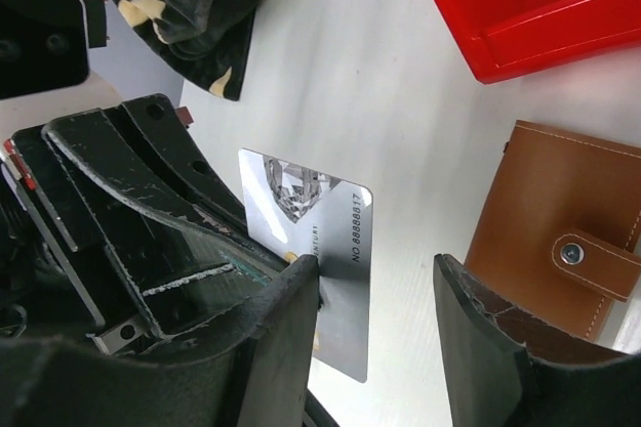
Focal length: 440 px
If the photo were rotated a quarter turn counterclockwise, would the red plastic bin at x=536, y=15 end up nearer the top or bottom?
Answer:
top
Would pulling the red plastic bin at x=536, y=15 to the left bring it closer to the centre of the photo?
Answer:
yes
